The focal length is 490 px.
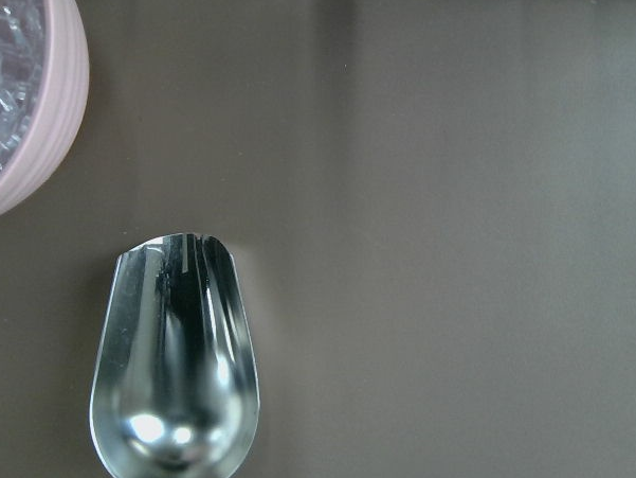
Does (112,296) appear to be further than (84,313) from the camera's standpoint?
No

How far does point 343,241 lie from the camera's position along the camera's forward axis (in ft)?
0.982

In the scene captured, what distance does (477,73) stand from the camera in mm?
290

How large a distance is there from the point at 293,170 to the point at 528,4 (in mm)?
167

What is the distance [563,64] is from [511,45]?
3.2 centimetres

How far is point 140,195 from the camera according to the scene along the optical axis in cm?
30.6

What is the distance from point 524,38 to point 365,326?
0.638ft

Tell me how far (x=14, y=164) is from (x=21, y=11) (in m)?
0.101

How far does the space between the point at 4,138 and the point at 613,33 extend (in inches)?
13.28

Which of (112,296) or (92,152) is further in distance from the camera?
(92,152)

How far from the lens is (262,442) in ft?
1.014

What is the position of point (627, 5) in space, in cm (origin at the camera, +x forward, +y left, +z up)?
(28.3, -17.9, 13.5)

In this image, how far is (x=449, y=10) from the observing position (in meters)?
0.289

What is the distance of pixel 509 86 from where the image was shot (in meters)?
0.289

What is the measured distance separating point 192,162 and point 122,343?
0.116m

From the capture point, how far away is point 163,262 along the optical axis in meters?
0.291

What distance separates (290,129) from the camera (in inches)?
11.72

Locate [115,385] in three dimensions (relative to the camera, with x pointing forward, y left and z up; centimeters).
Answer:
(28.0, 11.6, -8.4)

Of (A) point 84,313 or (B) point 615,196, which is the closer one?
(B) point 615,196

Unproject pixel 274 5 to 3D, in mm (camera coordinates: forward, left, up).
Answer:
(295, 26, 140)

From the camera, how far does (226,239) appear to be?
303 mm
